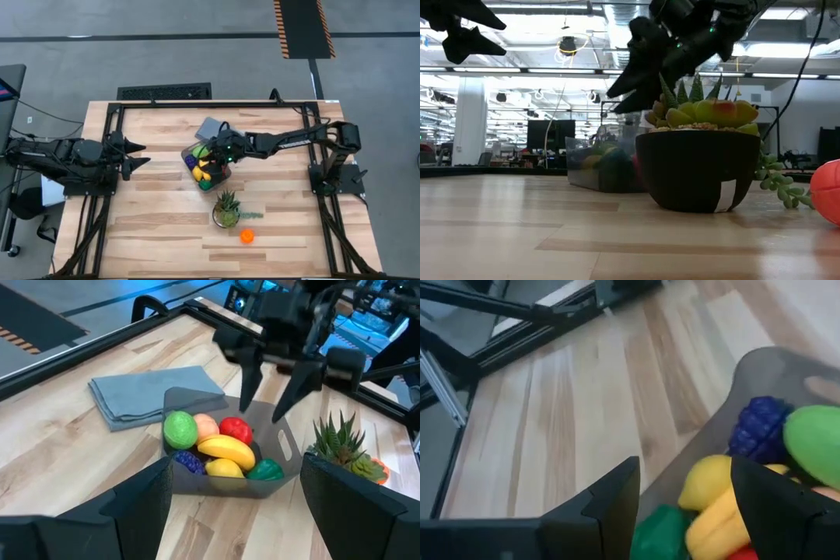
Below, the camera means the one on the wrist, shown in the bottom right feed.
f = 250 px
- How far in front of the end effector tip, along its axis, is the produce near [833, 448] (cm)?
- 3.2 cm or so.
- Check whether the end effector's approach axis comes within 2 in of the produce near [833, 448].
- no
